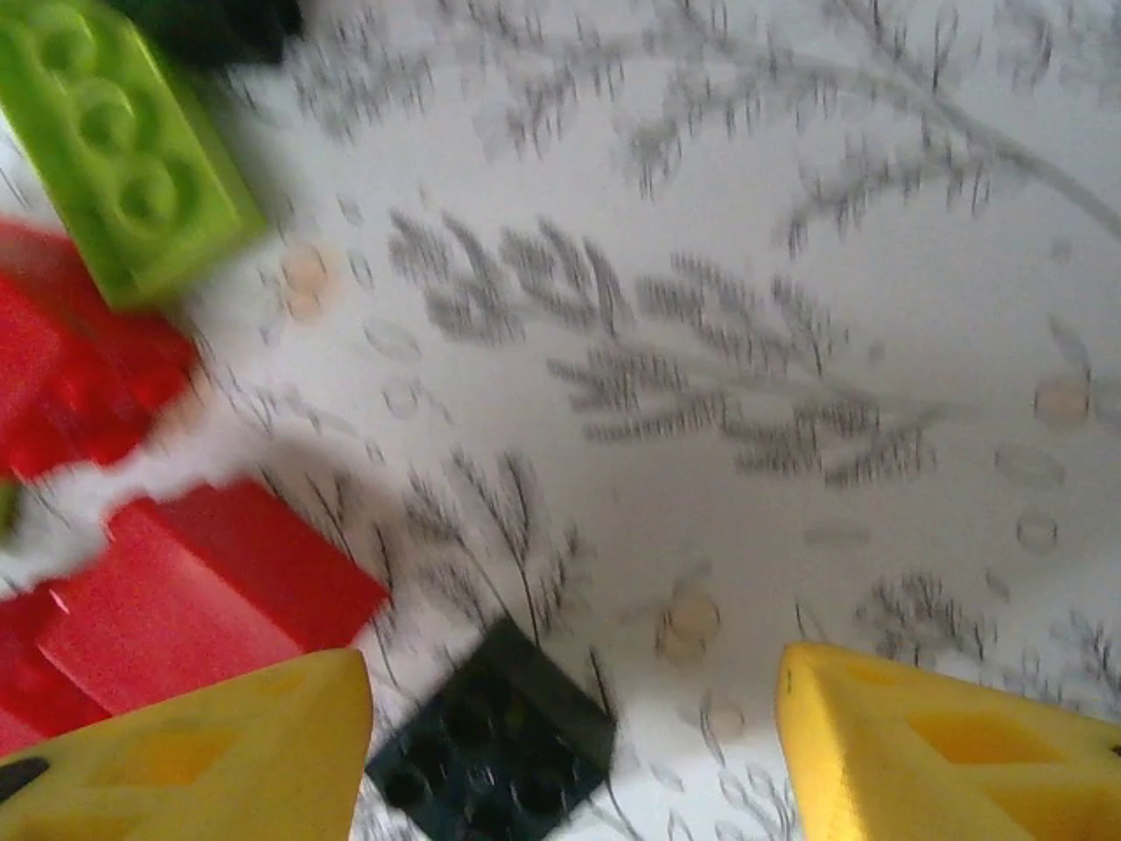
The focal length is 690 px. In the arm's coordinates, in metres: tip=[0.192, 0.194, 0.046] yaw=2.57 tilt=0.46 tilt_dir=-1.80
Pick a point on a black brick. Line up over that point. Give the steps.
Black brick: at (500, 745)
Spot straight below the gripper: (602, 607)
Gap right in the picture ≈ -0.016 m
Gap up in the picture ≈ -0.019 m
Picture right, in the arm's axes = (cos(yaw), sin(yaw)) = (cos(2.57), sin(2.57)) = (-0.841, 0.541)
Picture up, in the arm's axes = (-sin(yaw), cos(yaw)) = (-0.541, -0.841)
Move = gap right * picture right + gap up * picture up = -0.016 * (-0.841, 0.541) + (-0.019) * (-0.541, -0.841) = (0.024, 0.007) m
New position = tip + move = (0.192, 0.194) + (0.024, 0.007) = (0.216, 0.201) m
Length of the move = sqrt(0.024^2 + 0.007^2) = 0.025 m
Lined up before moving (within 0.02 m)? 0.025 >= 0.02, so no
